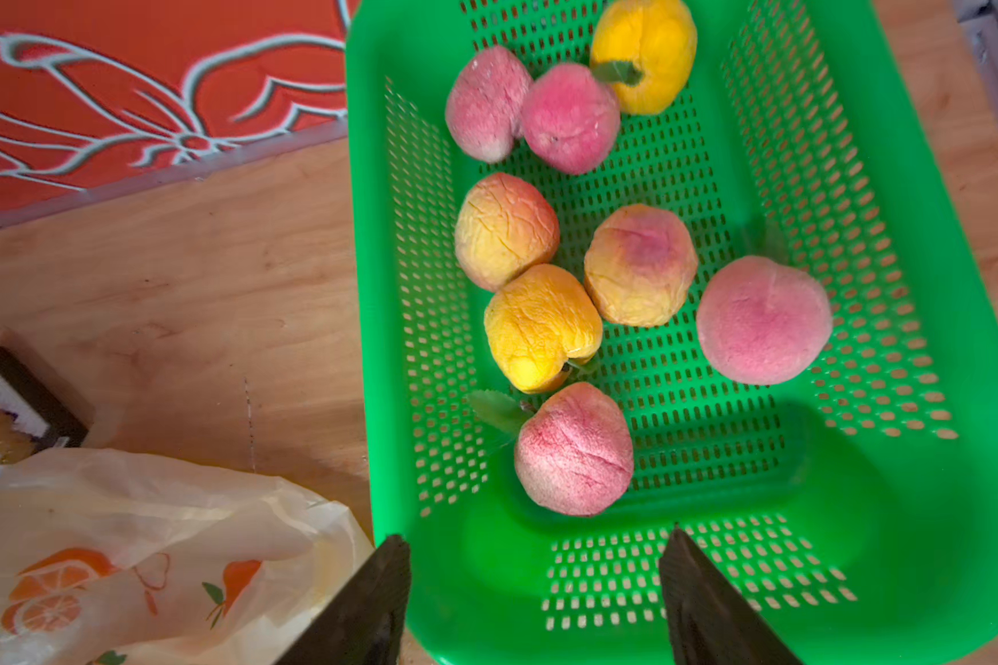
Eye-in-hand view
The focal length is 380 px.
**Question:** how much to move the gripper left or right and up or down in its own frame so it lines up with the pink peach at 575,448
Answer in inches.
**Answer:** 0.7 in to the right, 1.9 in down

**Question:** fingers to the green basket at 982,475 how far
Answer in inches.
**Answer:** Approx. 7.0 in

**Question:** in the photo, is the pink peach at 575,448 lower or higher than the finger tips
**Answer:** Higher

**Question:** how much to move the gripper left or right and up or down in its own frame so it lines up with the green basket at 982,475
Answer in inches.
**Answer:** 6.7 in to the right, 0.9 in down

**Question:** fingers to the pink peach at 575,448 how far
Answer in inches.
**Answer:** Approx. 4.0 in

